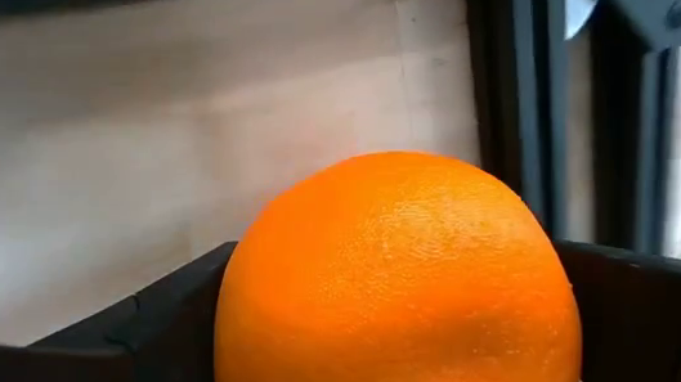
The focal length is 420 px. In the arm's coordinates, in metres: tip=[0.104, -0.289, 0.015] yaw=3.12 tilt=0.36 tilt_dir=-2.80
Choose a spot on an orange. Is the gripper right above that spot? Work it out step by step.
Orange: pixel (399, 290)
Spot straight below the gripper: (384, 255)
Error right in the image ≈ -0.013 m, ignoring height (the point only appears right of the landing spot because of the viewpoint)
Error up in the image ≈ 0.011 m, ignoring height (the point only appears below the landing spot because of the viewpoint)
Image right, in the arm's axes = (cos(yaw), sin(yaw)) = (cos(3.12), sin(3.12)) = (-1.000, 0.022)
Image up, in the arm's axes = (-sin(yaw), cos(yaw)) = (-0.022, -1.000)
Move = error right × image right + error up × image up = -0.013 × (-1.000, 0.022) + 0.011 × (-0.022, -1.000) = (0.013, -0.011) m
Goal = tip + move = (0.104, -0.289) + (0.013, -0.011) = (0.117, -0.300) m
Length of the move = √(0.013² + (-0.011)²) = 0.017 m
Lined up (within 0.02 m)? 0.017 < 0.02, so yes
